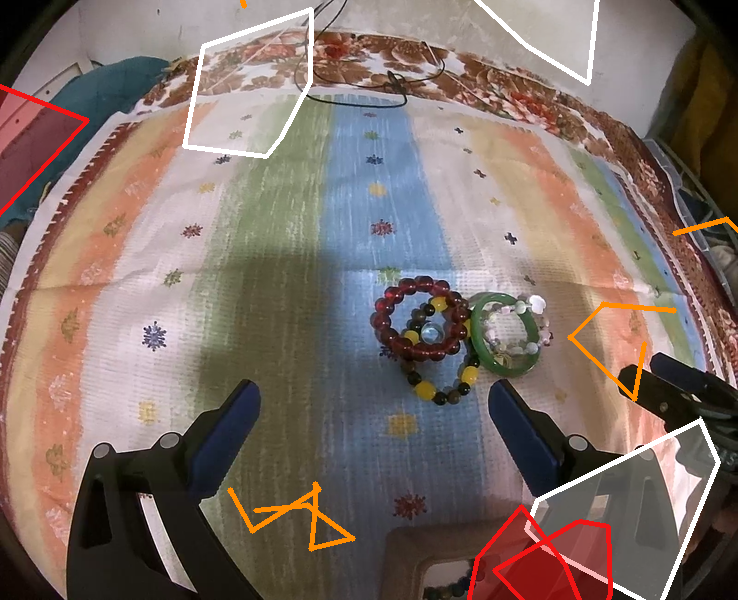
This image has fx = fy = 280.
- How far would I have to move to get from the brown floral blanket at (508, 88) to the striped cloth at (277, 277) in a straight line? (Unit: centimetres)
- 75.0 centimetres or so.
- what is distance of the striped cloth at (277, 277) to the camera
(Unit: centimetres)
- Looks like 22.0 centimetres.
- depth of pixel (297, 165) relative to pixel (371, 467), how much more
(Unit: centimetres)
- 12.9 centimetres, approximately.
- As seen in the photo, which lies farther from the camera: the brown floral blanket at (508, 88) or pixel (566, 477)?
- The brown floral blanket at (508, 88) is further.
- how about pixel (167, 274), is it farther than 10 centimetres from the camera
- Yes.
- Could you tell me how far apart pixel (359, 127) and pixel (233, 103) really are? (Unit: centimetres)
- Roughly 25.2 centimetres in a straight line.
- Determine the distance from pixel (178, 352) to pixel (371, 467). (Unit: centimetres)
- ~16.1 centimetres
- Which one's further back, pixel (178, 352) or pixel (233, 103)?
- Pixel (233, 103) sits farther back.
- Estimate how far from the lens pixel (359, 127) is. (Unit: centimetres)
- It's roughly 34.9 centimetres from the lens.
